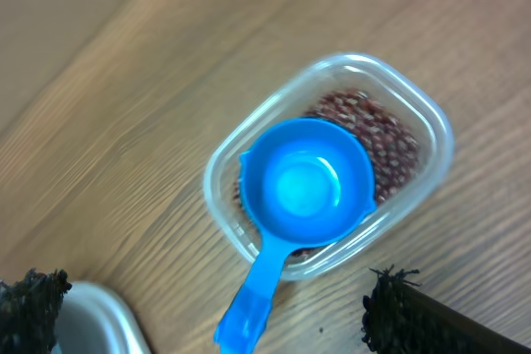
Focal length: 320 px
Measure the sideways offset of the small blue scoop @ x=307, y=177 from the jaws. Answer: 6.9 cm right
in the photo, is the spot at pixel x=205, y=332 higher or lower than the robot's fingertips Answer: lower
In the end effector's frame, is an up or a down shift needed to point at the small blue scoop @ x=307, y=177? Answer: down
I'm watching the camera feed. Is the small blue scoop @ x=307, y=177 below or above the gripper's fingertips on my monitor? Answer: above
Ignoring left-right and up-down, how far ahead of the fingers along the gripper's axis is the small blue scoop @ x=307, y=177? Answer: 15.8 cm
